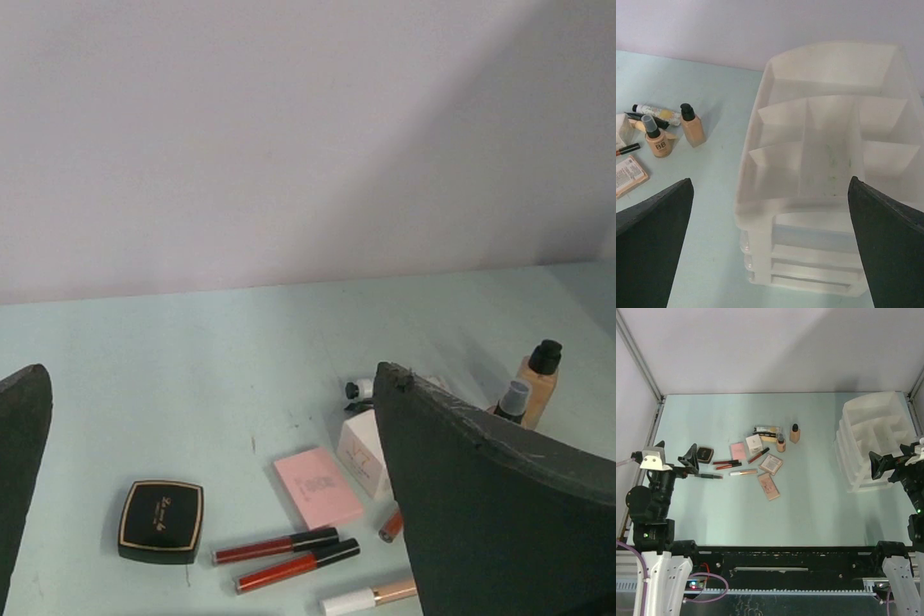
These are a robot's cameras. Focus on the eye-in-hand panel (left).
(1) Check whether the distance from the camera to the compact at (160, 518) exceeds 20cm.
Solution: Yes
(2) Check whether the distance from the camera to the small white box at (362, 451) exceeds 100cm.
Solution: No
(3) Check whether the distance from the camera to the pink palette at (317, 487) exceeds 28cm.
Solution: Yes
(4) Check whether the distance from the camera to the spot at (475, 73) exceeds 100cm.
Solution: No
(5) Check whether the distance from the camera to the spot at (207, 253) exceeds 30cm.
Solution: Yes
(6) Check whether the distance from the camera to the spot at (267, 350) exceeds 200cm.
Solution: No
